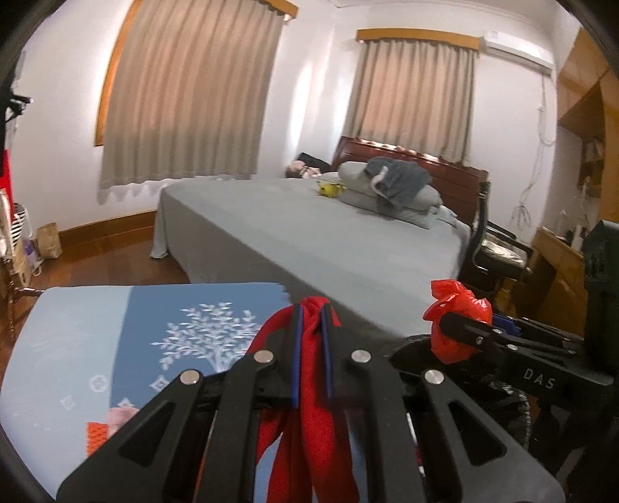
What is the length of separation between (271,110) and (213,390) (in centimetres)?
285.3

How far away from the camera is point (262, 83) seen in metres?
1.983

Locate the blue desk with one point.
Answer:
(77, 333)

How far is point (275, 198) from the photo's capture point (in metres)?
1.432

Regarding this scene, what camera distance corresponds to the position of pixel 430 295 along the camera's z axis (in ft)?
2.116

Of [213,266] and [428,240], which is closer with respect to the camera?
[213,266]

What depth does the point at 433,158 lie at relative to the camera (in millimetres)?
2107

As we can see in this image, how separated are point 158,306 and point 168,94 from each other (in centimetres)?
196.4

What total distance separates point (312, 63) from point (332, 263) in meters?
3.057

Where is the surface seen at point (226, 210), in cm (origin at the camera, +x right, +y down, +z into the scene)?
(-40.3, -20.6, 105.7)

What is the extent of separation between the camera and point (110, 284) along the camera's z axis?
105.8 cm

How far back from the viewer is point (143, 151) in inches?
56.46

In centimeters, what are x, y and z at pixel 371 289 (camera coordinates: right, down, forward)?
(16.6, 9.8, 64.8)

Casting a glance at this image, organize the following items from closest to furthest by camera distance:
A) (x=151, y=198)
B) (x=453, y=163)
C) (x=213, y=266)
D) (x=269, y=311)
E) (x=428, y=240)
(x=269, y=311) < (x=213, y=266) < (x=428, y=240) < (x=151, y=198) < (x=453, y=163)

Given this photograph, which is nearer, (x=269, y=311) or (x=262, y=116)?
(x=269, y=311)

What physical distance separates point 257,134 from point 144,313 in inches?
93.57

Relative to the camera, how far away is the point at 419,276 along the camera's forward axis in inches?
29.58

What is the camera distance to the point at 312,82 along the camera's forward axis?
2.586 meters
